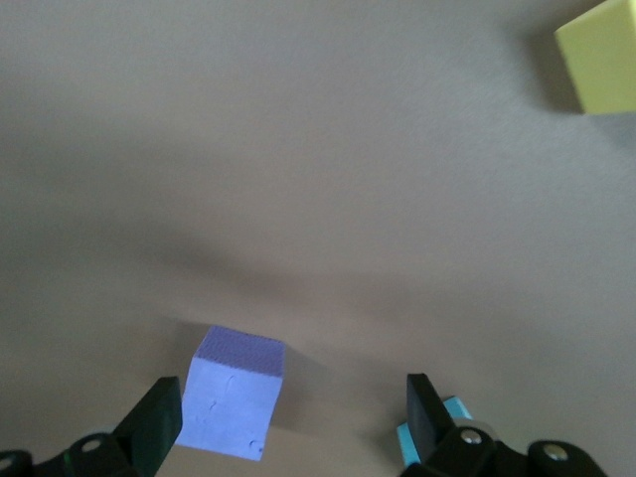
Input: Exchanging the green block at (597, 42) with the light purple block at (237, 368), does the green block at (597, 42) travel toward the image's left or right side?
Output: left
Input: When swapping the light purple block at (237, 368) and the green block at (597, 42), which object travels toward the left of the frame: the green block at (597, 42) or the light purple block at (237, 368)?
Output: the green block
